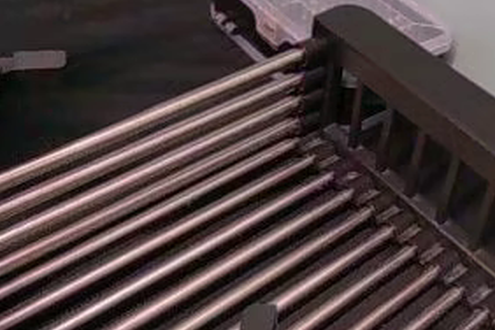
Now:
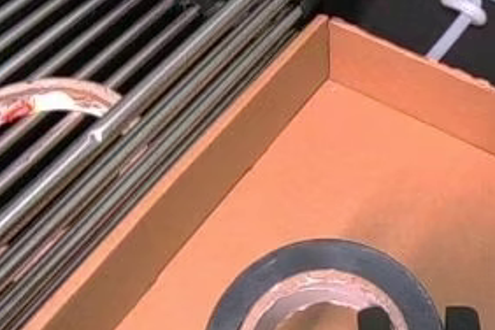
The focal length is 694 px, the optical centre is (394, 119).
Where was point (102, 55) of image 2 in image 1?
[361, 324]
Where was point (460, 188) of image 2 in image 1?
out of view
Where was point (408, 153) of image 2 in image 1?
out of view
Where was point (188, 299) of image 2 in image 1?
out of view
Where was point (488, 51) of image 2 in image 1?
out of view
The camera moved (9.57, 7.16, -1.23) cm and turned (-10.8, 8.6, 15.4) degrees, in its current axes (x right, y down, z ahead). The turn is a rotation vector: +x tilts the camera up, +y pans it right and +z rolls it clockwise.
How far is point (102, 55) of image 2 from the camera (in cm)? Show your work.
Match in image 1: (361, 324)
Lens distortion: small
Corrected for the turn = (361, 324) rotated by (10.8, -8.6, -15.4) degrees = (297, 206)
Disparity in x = 297 - 102 = 195 px
Pixels from centre = 297 - 394 = -97 px
Depth = (focal length × move right - pixels from centre × move ahead) / disparity = (694 × 9.57 - (-97) × (-1.23)) / 195 = (6641.58 - 119.31) / 195 = 6522.27 / 195 = 33.4 cm
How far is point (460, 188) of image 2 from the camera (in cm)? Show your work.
Match in image 1: out of view, so can't triangulate
Estimated depth ≈ 30.7 cm
